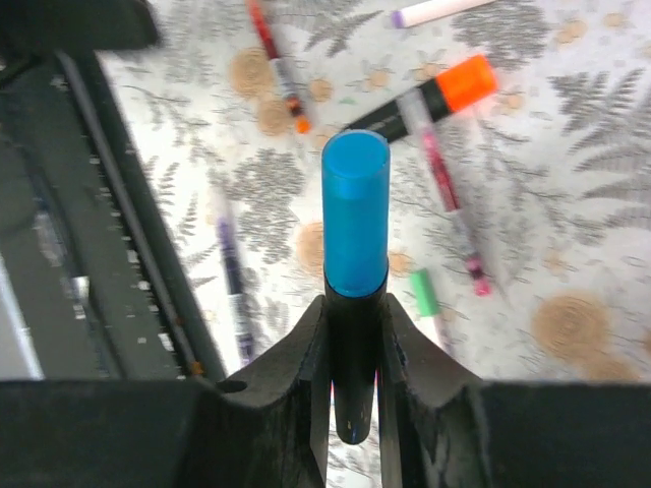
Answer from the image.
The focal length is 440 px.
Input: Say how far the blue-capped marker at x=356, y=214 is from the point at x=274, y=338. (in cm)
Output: 24.8 cm
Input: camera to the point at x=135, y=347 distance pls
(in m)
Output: 0.357 m
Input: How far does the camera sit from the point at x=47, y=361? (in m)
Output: 0.376 m
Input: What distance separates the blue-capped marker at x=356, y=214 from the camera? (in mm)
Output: 94 mm
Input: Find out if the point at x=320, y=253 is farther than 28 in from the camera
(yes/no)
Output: No
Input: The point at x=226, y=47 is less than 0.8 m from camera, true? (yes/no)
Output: Yes
